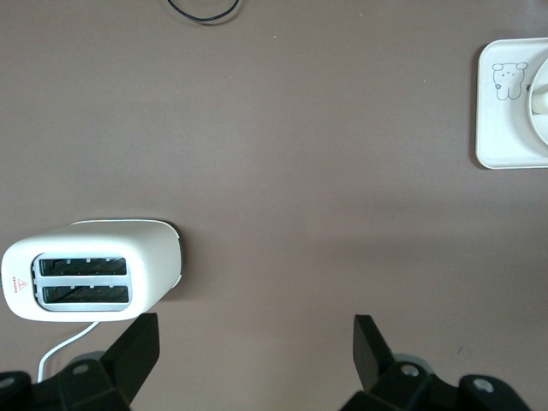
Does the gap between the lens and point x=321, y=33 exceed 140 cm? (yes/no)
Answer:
no
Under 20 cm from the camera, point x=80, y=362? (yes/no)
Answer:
yes
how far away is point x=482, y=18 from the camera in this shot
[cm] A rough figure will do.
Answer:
Point x=482, y=18 has a depth from the camera of 57 cm.
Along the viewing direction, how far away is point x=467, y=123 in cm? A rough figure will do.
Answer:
The depth at point x=467, y=123 is 59 cm.
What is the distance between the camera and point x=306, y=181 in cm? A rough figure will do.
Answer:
Seen from the camera, point x=306, y=181 lies at a depth of 61 cm.
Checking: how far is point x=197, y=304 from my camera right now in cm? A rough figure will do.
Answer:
The distance between the camera and point x=197, y=304 comes out to 64 cm.
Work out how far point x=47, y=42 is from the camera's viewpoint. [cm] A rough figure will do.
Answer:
Measured from the camera, point x=47, y=42 is 59 cm away.
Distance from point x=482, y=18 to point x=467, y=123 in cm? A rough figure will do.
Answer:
The Euclidean distance from point x=467, y=123 to point x=482, y=18 measures 18 cm.
